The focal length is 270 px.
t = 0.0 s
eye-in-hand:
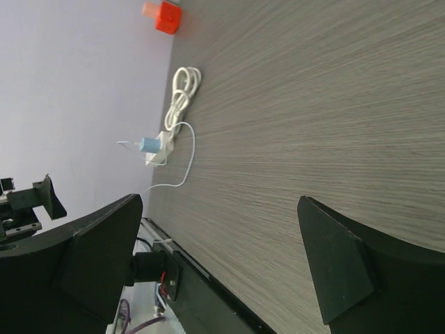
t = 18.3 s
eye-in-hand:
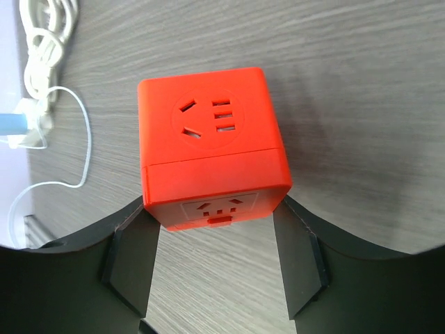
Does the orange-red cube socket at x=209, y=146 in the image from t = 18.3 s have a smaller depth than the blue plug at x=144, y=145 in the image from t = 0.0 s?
Yes.

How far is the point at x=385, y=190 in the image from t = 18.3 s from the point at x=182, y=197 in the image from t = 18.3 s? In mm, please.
96 mm.

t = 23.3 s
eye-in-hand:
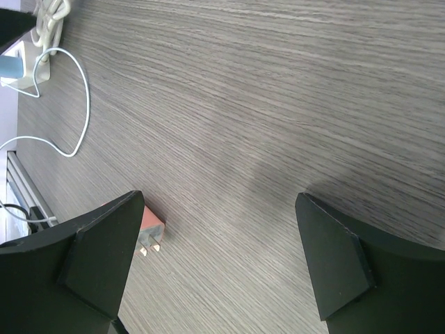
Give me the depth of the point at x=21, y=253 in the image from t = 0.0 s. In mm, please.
65 mm.

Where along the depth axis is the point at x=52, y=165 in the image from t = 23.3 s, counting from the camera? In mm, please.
424 mm.

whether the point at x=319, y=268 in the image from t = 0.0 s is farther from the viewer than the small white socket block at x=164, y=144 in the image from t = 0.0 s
No.

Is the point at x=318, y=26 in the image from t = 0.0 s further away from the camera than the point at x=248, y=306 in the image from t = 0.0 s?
No.

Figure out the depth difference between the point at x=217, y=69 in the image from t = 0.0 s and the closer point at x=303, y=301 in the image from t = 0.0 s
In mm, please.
247 mm.

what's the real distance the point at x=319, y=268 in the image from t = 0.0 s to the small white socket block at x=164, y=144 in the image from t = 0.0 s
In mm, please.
595 mm.

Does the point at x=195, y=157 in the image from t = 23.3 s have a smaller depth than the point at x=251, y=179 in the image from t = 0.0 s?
Yes.

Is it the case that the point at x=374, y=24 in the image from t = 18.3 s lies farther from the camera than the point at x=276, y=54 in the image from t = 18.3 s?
No.

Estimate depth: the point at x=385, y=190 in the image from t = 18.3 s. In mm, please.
129 mm.

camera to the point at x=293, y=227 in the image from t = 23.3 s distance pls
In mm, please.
157 mm.

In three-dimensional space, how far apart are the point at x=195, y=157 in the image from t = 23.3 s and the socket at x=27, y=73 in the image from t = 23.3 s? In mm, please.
334 mm.

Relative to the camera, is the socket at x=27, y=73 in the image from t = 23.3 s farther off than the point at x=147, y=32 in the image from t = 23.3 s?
Yes.

